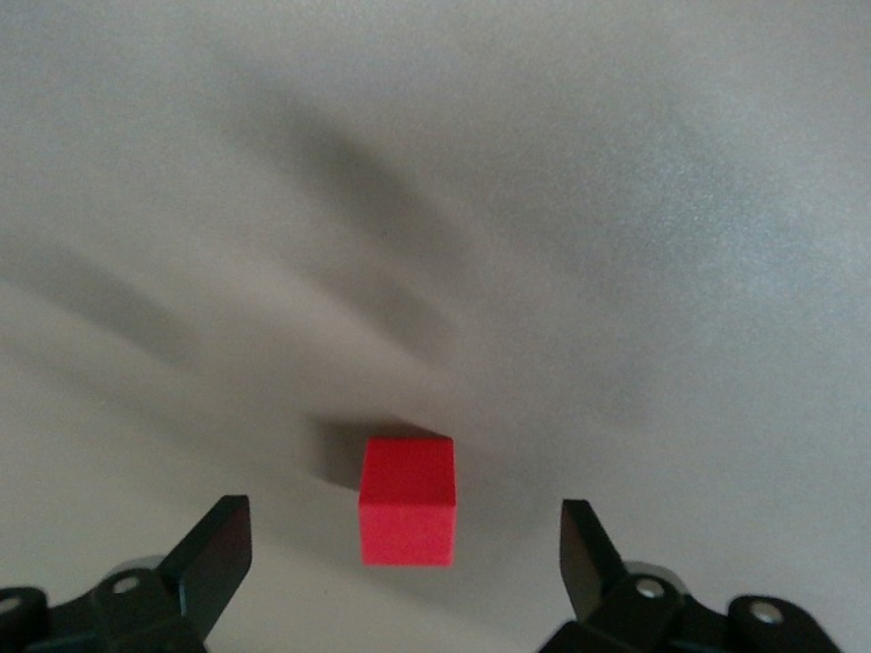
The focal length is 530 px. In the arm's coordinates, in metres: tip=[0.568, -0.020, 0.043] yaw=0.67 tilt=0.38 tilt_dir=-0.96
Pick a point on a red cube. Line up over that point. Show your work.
Red cube: pixel (410, 479)
Spot straight below the gripper: (410, 482)
Gap right in the image: about 0.000 m
Gap up in the image: about -0.002 m
Image right, in the arm's axes = (cos(yaw), sin(yaw)) = (cos(0.67), sin(0.67)) = (0.784, 0.621)
Image up, in the arm's axes = (-sin(yaw), cos(yaw)) = (-0.621, 0.784)
Move = gap right * image right + gap up * image up = 0.000 * (0.784, 0.621) + (-0.002) * (-0.621, 0.784) = (0.001, -0.002) m
New position = tip + move = (0.568, -0.020) + (0.001, -0.002) = (0.569, -0.022) m
Length of the move = sqrt(0.001^2 + (-0.002)^2) = 0.002 m
Already lined up (within 0.02 m)? 0.002 < 0.02, so yes
